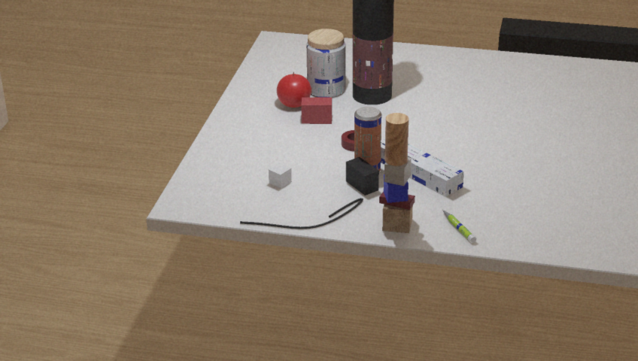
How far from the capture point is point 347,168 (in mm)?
2374

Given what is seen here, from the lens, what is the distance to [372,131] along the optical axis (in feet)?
7.713

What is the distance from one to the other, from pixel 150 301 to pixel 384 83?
872 millimetres

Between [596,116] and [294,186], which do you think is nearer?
[294,186]

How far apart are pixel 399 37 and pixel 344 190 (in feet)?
6.780

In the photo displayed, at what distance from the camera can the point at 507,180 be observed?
2.389m

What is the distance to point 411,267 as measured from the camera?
316.6 cm

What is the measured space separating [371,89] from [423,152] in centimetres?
28.5

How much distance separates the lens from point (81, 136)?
148.51 inches

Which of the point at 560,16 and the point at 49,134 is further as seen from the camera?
the point at 560,16

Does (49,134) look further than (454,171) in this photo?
Yes

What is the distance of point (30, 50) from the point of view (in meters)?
4.296

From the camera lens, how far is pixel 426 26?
442.7 cm

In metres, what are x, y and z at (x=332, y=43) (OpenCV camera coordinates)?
(0.028, -0.297, 2.623)

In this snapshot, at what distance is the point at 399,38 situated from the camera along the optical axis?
171.01 inches

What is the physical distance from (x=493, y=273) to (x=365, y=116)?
950mm

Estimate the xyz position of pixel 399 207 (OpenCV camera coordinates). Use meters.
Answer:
(0.147, 0.049, 2.219)
